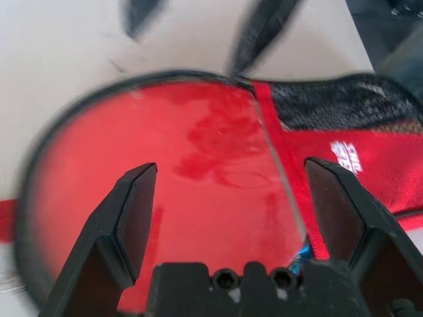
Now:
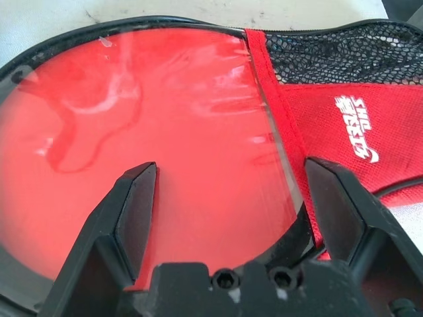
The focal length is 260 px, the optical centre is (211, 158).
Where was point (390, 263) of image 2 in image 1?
on the gripper
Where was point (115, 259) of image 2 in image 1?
on the gripper
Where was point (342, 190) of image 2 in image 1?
on the gripper
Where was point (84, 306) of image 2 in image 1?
on the gripper
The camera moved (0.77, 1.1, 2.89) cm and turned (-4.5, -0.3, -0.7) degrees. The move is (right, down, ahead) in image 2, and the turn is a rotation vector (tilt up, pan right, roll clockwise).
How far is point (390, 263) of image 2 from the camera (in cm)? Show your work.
In image 1: it moves with the camera, so can't triangulate
Estimated depth ≈ 7.1 cm
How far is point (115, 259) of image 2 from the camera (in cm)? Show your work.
In image 1: it moves with the camera, so can't triangulate
Estimated depth ≈ 8.2 cm
